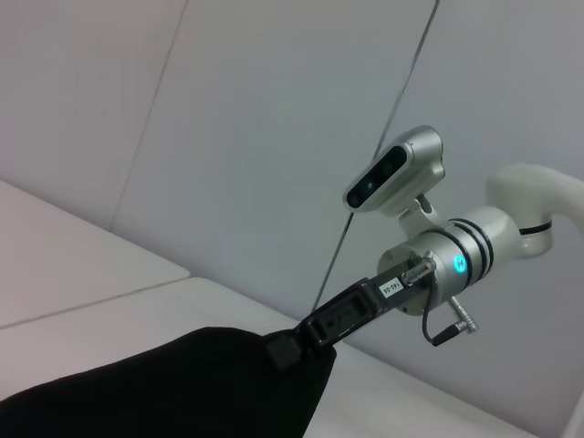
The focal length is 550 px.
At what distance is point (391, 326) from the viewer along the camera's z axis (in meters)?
0.848

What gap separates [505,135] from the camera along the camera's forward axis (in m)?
0.795

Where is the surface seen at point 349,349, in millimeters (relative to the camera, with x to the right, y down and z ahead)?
(95, 190, 826)

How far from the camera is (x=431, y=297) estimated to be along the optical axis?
0.453 meters

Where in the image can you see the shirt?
[165,388]

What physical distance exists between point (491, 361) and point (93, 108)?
0.754 metres

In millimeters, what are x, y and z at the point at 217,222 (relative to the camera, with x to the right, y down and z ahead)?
(-113, 0, 915)

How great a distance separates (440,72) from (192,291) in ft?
1.576

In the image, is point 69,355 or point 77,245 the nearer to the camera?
point 69,355

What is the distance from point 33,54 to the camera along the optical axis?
974 millimetres

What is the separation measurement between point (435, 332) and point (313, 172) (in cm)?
30.5

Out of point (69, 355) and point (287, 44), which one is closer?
point (69, 355)

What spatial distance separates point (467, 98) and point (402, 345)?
1.235 feet

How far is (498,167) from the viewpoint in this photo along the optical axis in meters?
0.799

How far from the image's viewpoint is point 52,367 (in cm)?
48.3

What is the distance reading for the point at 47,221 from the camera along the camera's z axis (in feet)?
2.873

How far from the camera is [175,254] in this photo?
3.069ft
